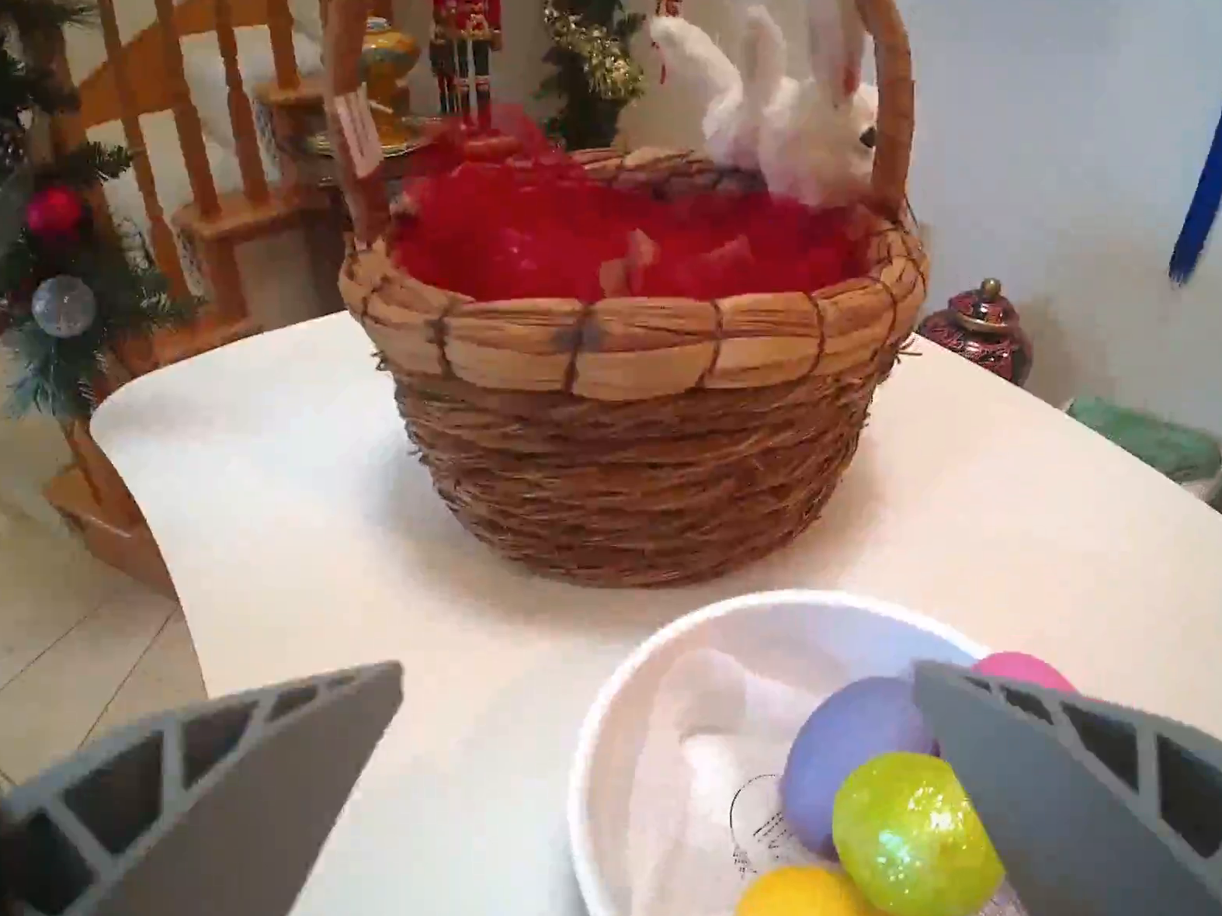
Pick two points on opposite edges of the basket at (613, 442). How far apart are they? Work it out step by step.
Actual span ≈ 22.8 cm
Opposite edges: (341, 177), (910, 136)
Span in pixels = √((910 - 341)² + (177 - 136)²) = 570 px
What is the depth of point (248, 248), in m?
1.297
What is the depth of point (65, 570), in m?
1.316
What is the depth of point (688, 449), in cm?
25.6
